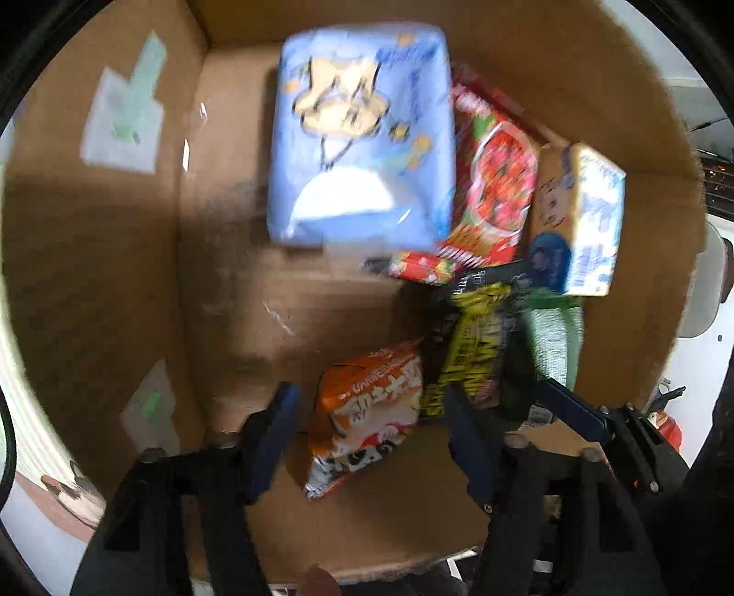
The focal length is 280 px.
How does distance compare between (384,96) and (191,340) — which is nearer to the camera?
(384,96)

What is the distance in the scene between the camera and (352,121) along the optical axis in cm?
8.7

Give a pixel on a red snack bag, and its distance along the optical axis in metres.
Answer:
[491,193], 0.116 metres

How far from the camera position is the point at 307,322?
0.144 metres

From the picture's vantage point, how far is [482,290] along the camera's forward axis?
0.126 metres

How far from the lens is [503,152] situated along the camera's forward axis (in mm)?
111

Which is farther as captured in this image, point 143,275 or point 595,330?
point 595,330

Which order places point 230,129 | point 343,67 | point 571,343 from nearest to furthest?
point 343,67, point 230,129, point 571,343

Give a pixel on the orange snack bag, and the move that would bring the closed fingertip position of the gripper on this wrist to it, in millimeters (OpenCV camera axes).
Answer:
(367, 412), offset (1, 13, -10)

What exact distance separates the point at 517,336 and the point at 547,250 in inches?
2.07

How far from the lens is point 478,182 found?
112 mm

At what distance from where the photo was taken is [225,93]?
95 mm

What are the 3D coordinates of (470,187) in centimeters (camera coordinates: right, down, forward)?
(4.6, -5.3, 11.2)

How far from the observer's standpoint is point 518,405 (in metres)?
0.137

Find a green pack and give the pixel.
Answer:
(555, 339)

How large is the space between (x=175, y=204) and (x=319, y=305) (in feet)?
0.296

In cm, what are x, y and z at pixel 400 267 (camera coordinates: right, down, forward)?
(1.5, -1.7, 12.5)

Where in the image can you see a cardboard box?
[92,256]

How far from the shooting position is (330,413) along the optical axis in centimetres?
11.6

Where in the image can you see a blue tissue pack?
[362, 137]

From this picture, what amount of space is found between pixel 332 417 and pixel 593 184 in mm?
181

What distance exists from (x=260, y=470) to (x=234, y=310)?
86 mm
